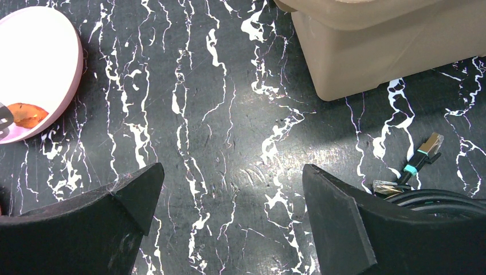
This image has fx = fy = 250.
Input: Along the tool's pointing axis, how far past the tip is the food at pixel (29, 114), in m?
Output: 0.154
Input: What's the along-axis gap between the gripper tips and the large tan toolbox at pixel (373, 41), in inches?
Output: 2.3
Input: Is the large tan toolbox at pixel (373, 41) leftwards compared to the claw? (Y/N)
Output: N.
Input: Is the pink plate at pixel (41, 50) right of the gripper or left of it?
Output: left
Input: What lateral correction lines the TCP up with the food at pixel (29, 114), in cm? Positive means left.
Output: 27.0
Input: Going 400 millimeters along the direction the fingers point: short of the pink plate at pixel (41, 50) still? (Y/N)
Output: N.
